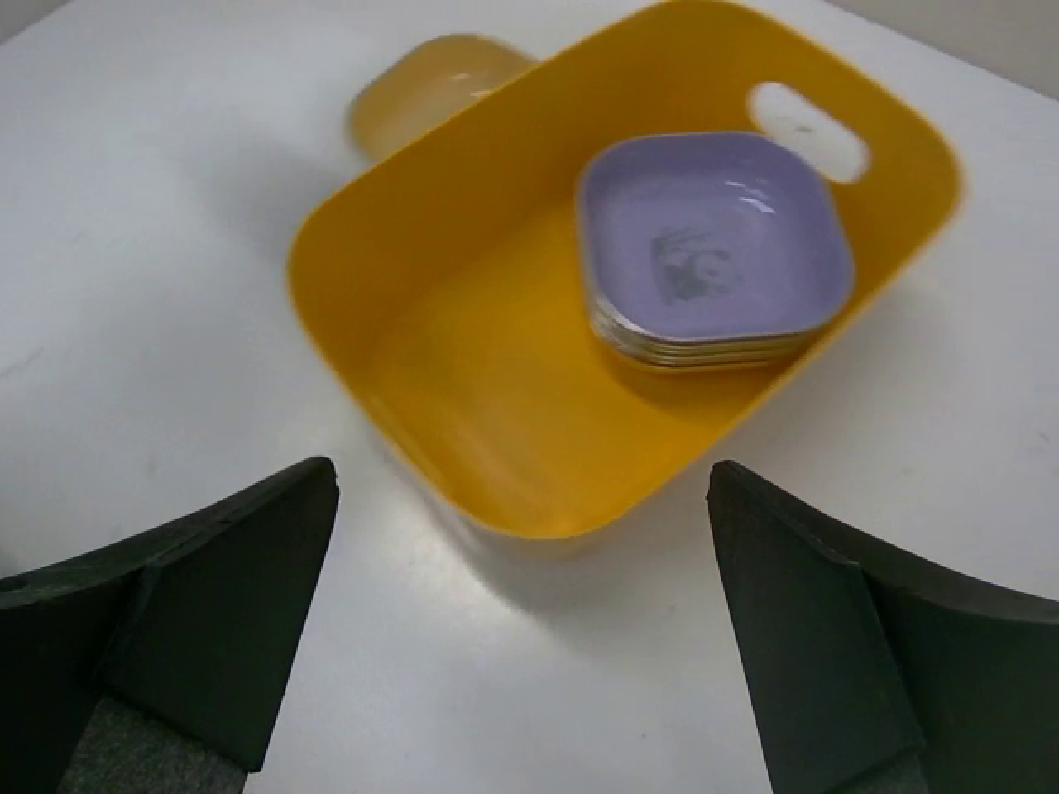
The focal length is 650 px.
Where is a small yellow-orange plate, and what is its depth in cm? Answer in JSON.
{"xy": [434, 83], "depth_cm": 48.2}
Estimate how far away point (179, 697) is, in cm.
8.8
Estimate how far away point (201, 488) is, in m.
0.369
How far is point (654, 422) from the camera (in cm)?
38.4
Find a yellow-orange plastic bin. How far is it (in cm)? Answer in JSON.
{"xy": [497, 414], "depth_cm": 38.6}
